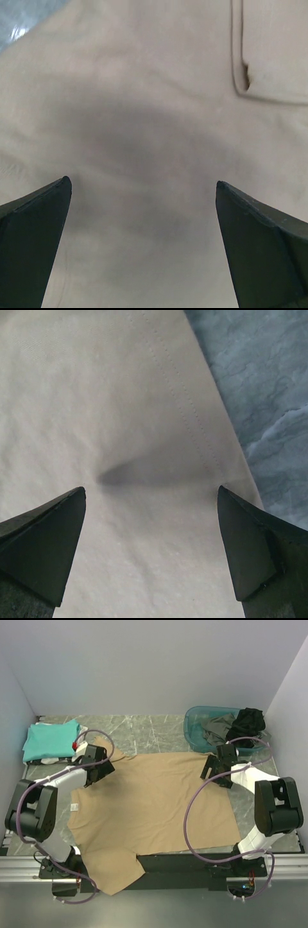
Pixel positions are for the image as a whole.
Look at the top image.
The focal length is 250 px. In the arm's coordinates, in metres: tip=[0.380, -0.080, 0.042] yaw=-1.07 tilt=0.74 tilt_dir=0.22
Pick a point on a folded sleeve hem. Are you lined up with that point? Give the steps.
Folded sleeve hem: at (249, 71)
Where the gripper would land if lowered vertically: (134, 173)
Offset right in the picture ~ 0.083 m
Offset up in the picture ~ 0.073 m
Picture right, in the arm's axes = (cos(yaw), sin(yaw)) = (cos(-1.07), sin(-1.07)) = (0.480, -0.877)
Picture up, in the arm's axes = (-sin(yaw), cos(yaw)) = (0.877, 0.480)
Move = offset right * picture right + offset up * picture up = 0.083 * (0.480, -0.877) + 0.073 * (0.877, 0.480) = (0.104, -0.038) m
Goal = tip + move = (0.380, -0.080) + (0.104, -0.038) = (0.484, -0.118) m
Distance to move = sqrt(0.104**2 + (-0.038)**2) = 0.111 m
Lined up (within 0.02 m)? 0.111 >= 0.02, so no
